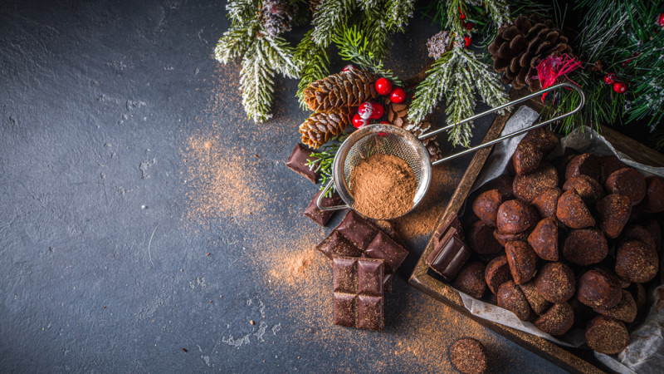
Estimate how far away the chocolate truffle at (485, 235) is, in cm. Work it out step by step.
Edges: (481, 220), (481, 255)
True size: about 2.7 cm
Size in the image = 255 - 220 = 35 px
Focal length: about 580 px
Depth = focal length * true size / size in the image = 580 * 2.7 / 35 = 44.7 cm
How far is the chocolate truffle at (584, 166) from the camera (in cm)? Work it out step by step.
Edges: (565, 168), (600, 168)
True size: about 2.7 cm
Size in the image = 600 - 565 = 35 px
Depth = focal length * true size / size in the image = 580 * 2.7 / 35 = 44.7 cm
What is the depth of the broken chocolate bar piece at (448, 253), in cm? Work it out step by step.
Edges: (456, 230), (429, 267)
True size: about 3.6 cm
Size in the image = sqrt((456 - 429)^2 + (267 - 230)^2) = 46 px
Depth = focal length * true size / size in the image = 580 * 3.6 / 46 = 45.4 cm
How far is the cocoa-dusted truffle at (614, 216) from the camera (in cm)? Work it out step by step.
Edges: (613, 194), (613, 238)
True size: about 3.3 cm
Size in the image = 238 - 194 = 44 px
Depth = focal length * true size / size in the image = 580 * 3.3 / 44 = 43.5 cm
